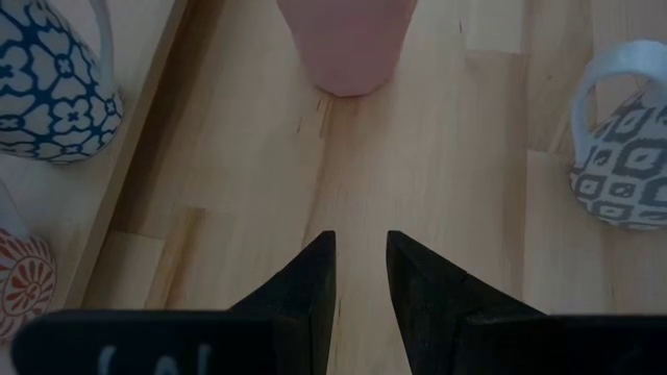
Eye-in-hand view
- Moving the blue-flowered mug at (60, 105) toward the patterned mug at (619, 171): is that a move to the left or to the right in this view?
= right
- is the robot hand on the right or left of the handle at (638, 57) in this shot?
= left
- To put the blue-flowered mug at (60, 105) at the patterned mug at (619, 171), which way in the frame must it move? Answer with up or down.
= down
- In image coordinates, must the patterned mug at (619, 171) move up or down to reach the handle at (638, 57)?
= up
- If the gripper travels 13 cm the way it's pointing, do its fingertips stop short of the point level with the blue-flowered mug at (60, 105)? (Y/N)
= N
